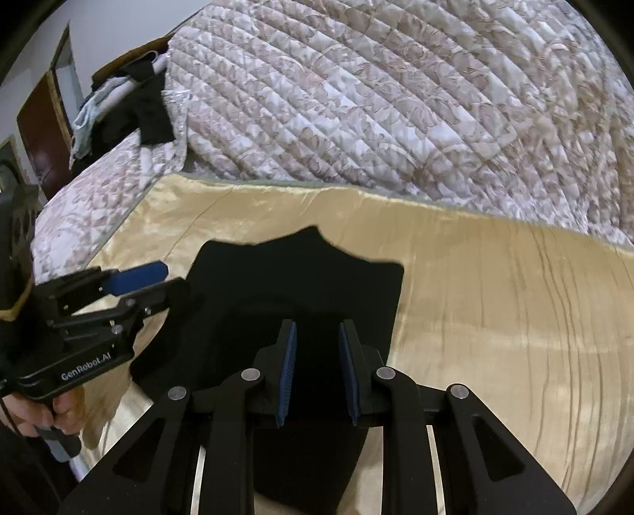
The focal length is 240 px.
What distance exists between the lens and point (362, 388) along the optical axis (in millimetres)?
72

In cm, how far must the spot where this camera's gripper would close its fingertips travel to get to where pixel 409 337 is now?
8.2

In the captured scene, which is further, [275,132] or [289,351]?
[275,132]

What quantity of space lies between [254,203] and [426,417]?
35.1 cm

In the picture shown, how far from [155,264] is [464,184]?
14.95 inches

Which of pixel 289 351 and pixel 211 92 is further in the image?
pixel 211 92

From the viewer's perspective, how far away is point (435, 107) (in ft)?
0.777

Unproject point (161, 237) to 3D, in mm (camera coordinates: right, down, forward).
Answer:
(-244, -45, 331)

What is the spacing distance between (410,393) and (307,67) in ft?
1.338

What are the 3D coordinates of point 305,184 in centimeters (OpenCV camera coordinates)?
(-1.6, -12.6, 36.3)

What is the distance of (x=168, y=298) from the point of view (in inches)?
5.56

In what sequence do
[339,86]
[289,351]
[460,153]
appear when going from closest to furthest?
[289,351], [460,153], [339,86]

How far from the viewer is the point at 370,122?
292mm

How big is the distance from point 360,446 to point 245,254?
191 mm

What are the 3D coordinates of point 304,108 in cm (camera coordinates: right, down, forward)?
(-1.7, -24.0, 31.6)

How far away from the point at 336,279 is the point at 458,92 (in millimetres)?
278

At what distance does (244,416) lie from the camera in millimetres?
57

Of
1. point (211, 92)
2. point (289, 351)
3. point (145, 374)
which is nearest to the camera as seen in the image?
point (289, 351)

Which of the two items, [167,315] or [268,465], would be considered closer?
[268,465]

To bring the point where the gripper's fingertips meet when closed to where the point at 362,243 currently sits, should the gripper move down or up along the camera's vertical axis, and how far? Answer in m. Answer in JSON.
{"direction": "up", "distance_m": 0.060}

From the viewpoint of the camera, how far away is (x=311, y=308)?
186mm

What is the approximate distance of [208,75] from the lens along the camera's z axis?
331 mm

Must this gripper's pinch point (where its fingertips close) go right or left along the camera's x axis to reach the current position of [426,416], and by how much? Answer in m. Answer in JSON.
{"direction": "right", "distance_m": 0.035}

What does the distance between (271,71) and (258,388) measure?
1.403 ft

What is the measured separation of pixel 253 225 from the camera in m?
0.320

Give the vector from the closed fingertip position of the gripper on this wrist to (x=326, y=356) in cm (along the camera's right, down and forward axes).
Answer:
(0.7, 2.5, 3.0)

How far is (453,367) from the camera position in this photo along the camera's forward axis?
0.143m
